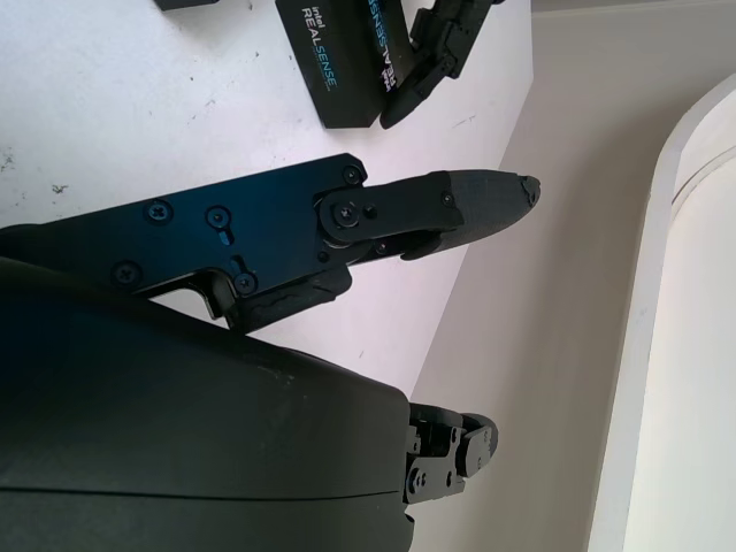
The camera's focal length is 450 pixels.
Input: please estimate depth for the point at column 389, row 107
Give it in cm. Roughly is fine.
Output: In camera coordinates, the point at column 389, row 107 has a depth of 36 centimeters.
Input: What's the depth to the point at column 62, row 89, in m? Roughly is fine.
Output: From the viewpoint of this photo, the point at column 62, row 89 is 0.20 meters away.
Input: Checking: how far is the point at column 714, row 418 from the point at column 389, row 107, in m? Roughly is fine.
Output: The actual distance between the point at column 714, row 418 and the point at column 389, row 107 is close to 0.57 meters.
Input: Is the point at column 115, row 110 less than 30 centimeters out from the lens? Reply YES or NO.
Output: YES
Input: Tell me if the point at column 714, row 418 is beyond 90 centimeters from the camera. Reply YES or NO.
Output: NO
